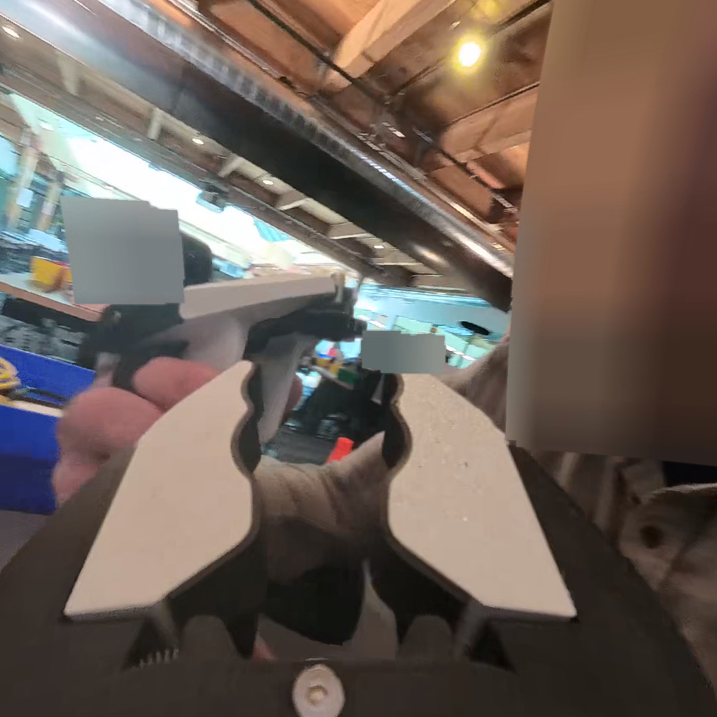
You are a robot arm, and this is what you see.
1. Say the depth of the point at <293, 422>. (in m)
Approx. 4.742 m
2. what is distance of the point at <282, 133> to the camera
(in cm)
Approx. 431.4 cm
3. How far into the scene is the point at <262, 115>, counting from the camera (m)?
Approx. 4.193 m
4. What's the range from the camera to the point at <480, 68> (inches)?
Approx. 146.8 in
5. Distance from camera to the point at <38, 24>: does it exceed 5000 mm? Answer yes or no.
No
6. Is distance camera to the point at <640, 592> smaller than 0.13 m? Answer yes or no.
Yes
